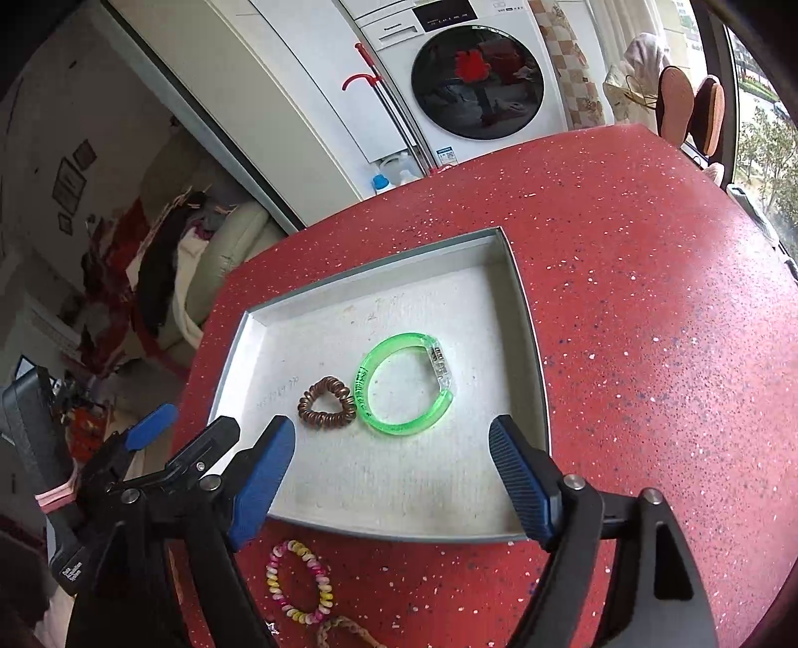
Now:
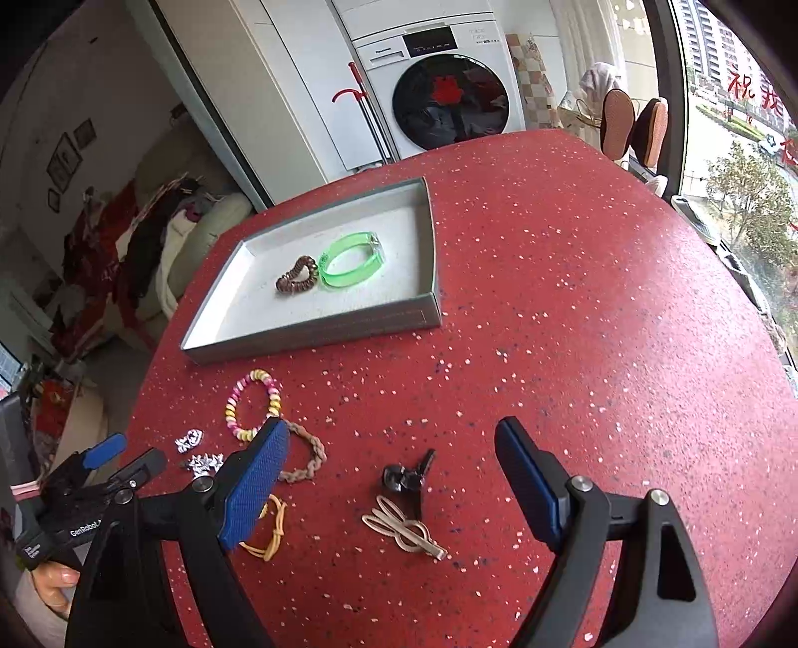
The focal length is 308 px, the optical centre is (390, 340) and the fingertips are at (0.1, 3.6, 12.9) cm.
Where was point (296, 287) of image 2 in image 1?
[325, 421]
